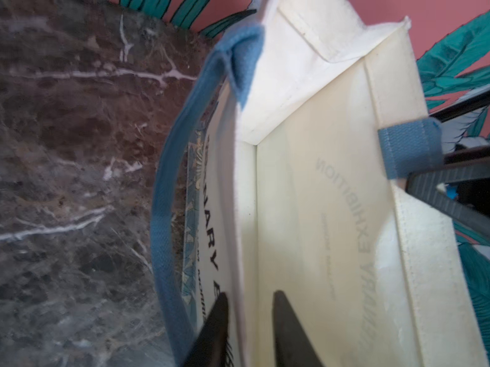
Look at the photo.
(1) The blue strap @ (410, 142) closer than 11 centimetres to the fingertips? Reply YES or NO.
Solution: NO
